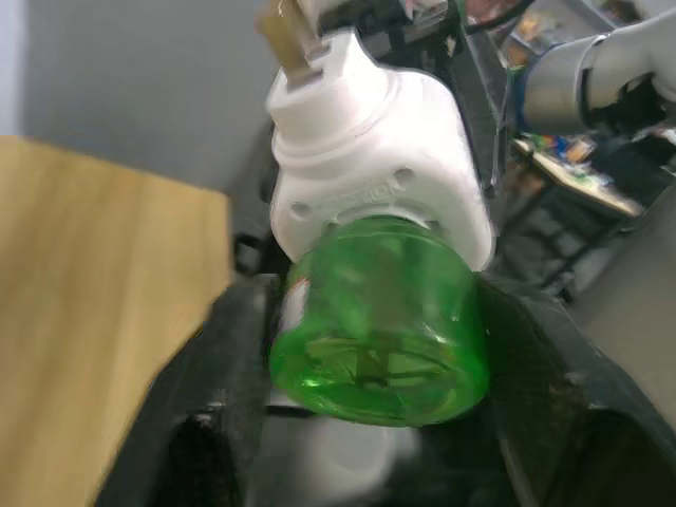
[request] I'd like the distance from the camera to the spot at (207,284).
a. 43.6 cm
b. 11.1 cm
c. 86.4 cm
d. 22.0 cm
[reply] a
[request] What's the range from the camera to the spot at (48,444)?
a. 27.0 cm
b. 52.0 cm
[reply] a
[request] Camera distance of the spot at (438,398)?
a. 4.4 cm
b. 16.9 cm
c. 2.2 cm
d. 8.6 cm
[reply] d
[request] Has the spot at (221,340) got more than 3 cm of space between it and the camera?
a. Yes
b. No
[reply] a
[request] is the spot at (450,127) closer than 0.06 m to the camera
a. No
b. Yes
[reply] a
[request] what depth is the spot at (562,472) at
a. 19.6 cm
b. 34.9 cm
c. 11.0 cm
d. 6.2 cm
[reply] d
